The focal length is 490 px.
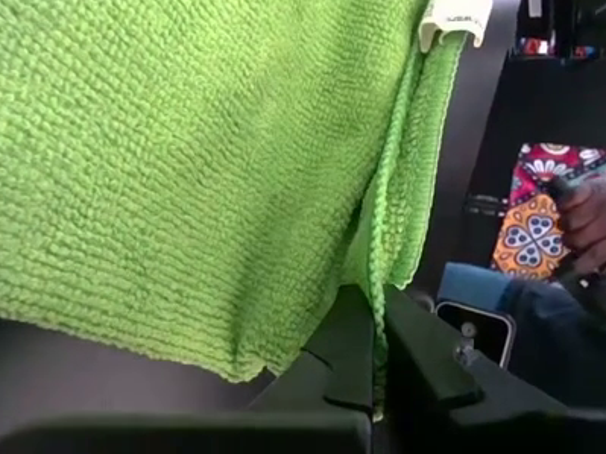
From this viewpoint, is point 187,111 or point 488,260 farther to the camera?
point 488,260

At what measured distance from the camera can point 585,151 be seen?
1.864 m

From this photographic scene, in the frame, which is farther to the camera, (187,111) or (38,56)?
(187,111)

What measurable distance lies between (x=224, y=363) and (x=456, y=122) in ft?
0.605

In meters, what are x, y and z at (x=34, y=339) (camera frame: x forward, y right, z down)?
(0.082, -0.044, 0.018)

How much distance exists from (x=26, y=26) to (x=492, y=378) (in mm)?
80

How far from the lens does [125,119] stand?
0.086 m

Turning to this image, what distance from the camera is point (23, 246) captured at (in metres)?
0.073

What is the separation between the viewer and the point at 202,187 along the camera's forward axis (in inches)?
4.08

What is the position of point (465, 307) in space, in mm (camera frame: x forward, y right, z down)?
(275, 92, 46)

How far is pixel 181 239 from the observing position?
101 millimetres

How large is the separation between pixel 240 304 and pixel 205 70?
0.170ft

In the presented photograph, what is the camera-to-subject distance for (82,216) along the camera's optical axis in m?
0.082

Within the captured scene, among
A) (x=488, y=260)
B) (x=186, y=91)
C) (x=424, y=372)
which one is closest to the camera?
(x=424, y=372)

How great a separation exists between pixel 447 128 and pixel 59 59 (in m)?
0.193

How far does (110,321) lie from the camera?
0.087 metres

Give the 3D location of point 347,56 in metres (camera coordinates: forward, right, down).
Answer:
(0.132, 0.012, -0.046)

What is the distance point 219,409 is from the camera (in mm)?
130

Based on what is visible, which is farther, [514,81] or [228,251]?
[514,81]

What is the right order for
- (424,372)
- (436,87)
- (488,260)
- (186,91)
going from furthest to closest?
1. (488,260)
2. (436,87)
3. (186,91)
4. (424,372)

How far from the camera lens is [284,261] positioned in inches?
4.64

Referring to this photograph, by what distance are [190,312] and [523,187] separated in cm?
201.0

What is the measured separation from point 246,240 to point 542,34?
0.581 m
